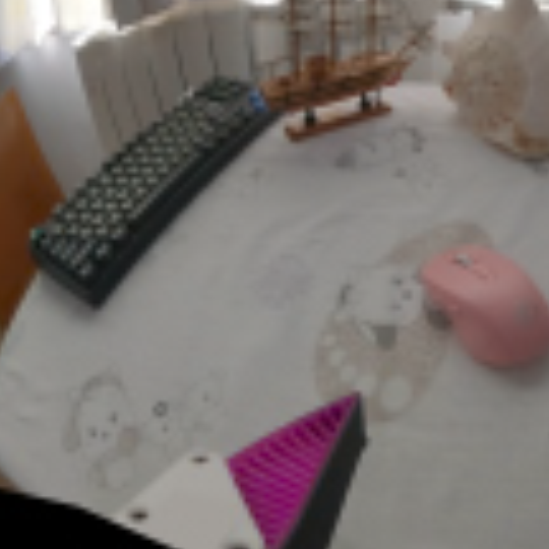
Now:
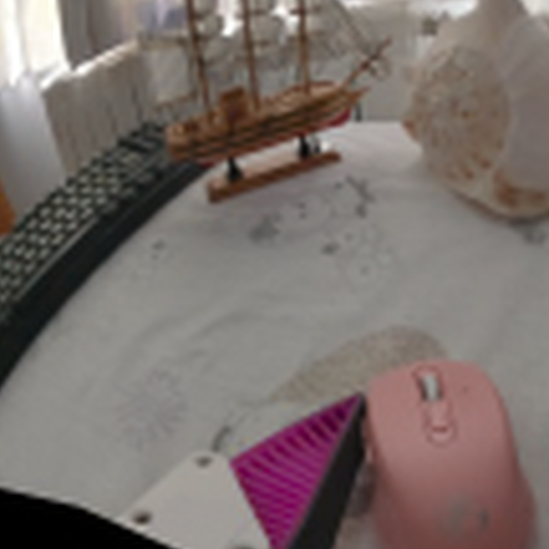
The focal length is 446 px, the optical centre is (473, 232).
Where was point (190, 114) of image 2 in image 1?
[282, 72]
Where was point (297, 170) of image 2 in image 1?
[359, 118]
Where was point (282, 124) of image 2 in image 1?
[354, 83]
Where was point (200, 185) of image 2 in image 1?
[279, 128]
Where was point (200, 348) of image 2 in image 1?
[317, 237]
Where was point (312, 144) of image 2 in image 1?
[372, 100]
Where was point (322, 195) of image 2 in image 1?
[385, 137]
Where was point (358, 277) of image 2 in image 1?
[424, 191]
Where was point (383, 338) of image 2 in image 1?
[448, 227]
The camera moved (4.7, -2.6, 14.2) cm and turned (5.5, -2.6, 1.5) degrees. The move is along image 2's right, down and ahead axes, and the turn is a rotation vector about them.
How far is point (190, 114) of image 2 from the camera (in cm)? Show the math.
In image 1: (282, 72)
Lens distortion: too large to triangulate
Estimated depth ~ 30.5 cm
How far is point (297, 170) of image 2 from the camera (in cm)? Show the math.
In image 1: (359, 118)
Lens distortion: too large to triangulate
Estimated depth ~ 38.7 cm
